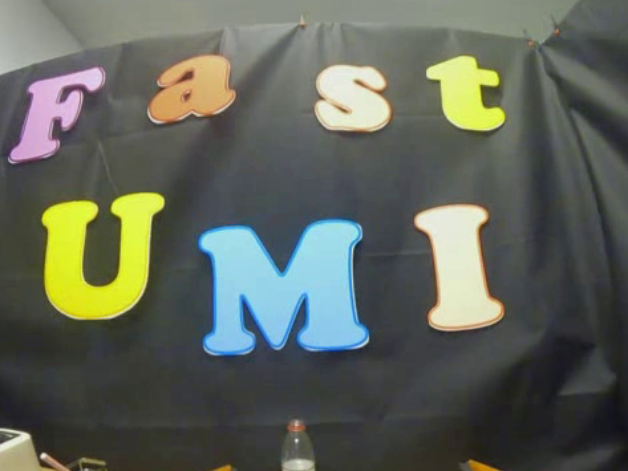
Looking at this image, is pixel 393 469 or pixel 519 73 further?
pixel 519 73

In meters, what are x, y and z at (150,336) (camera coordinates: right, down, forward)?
(-0.364, 0.240, 0.864)

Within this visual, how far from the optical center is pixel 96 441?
779 millimetres

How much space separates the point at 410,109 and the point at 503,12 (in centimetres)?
194.1

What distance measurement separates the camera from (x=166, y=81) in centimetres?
110.7

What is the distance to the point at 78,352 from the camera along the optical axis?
849 millimetres

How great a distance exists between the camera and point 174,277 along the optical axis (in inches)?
35.79

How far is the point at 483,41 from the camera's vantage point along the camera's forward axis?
1.11 m

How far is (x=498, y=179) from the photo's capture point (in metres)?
0.93

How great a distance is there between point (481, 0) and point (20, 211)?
2.68 meters

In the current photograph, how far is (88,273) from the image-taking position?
0.91 metres

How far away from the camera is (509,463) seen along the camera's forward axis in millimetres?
706

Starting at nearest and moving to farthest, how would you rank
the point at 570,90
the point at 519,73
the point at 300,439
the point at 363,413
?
the point at 300,439 → the point at 363,413 → the point at 570,90 → the point at 519,73

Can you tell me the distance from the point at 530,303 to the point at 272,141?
28.76 inches

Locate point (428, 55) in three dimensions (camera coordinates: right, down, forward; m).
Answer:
(0.312, -0.604, 1.100)

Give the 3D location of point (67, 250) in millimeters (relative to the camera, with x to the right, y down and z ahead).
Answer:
(-603, 18, 916)

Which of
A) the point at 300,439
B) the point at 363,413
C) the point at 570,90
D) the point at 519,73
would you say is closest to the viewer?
the point at 300,439

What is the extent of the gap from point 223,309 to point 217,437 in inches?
12.25

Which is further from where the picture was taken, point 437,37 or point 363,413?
point 437,37

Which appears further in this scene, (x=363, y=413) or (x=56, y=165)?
(x=56, y=165)

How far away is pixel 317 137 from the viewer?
1.01 m

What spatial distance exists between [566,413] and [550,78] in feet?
3.23

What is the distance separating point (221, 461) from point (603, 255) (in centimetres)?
96.9
